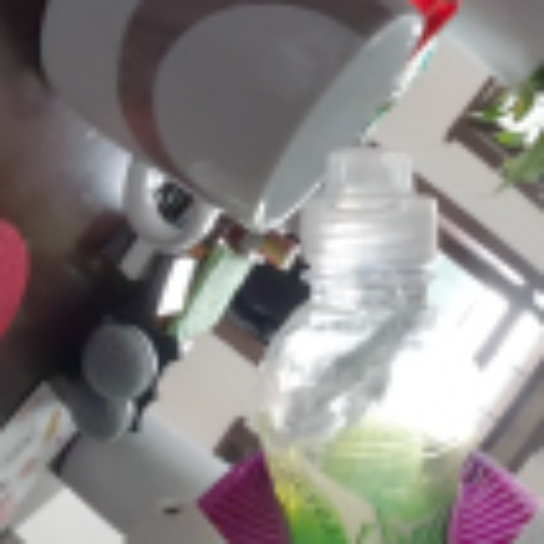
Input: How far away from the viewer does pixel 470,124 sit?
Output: 2.94 m
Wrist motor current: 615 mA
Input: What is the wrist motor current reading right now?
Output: The wrist motor current reads 615 mA.
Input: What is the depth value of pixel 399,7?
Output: 0.10 m
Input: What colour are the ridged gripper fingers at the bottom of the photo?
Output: The gripper fingers are purple.
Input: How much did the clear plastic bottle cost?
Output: I can't tell what the bottle cost from this photo.
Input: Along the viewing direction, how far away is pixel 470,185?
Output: 3.03 m
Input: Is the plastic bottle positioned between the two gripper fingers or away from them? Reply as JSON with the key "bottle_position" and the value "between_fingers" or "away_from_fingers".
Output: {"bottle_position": "between_fingers"}
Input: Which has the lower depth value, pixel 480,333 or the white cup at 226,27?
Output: the white cup at 226,27
